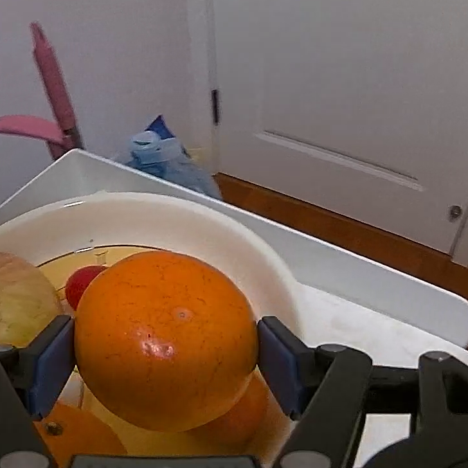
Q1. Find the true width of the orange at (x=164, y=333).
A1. Just about 0.05 m.

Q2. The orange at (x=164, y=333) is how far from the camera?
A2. Maybe 0.12 m.

